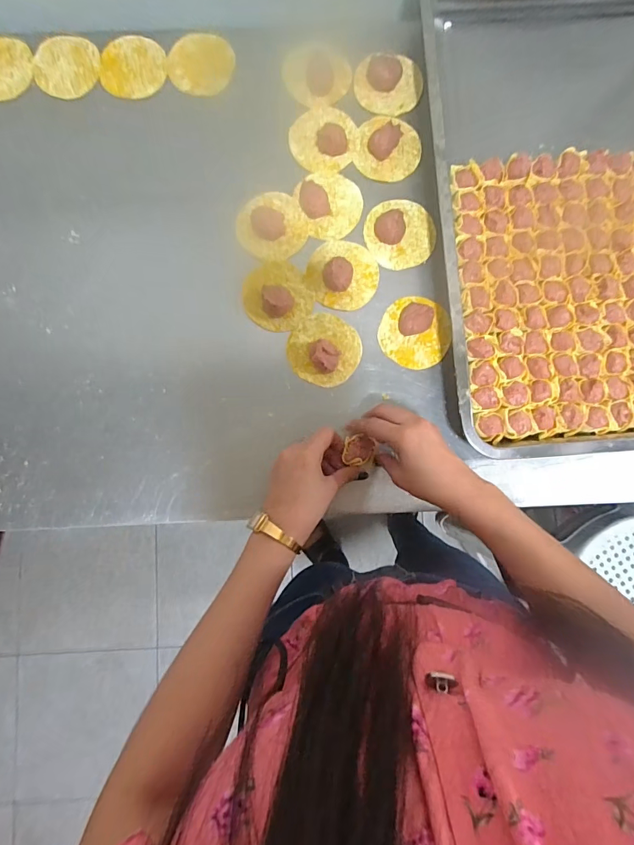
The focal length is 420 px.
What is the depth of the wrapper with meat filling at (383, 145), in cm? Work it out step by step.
Edges: (352, 156), (421, 156)
Real span ≈ 8.3 cm
Span in the image = 421 - 352 = 69 px
Depth = focal length × real span / span in the image = 420 × 8.3 / 69 = 50.5 cm
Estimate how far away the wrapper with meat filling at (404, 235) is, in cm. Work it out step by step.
Edges: (363, 235), (436, 235)
Real span ≈ 8.6 cm
Span in the image = 436 - 363 = 73 px
Depth = focal length × real span / span in the image = 420 × 8.6 / 73 = 49.5 cm
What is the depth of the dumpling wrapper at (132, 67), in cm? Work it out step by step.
Edges: (99, 67), (166, 67)
Real span ≈ 8.2 cm
Span in the image = 166 - 99 = 67 px
Depth = focal length × real span / span in the image = 420 × 8.2 / 67 = 51.4 cm
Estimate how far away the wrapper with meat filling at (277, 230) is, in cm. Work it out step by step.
Edges: (236, 227), (308, 227)
Real span ≈ 8.6 cm
Span in the image = 308 - 236 = 72 px
Depth = focal length × real span / span in the image = 420 × 8.6 / 72 = 50.2 cm
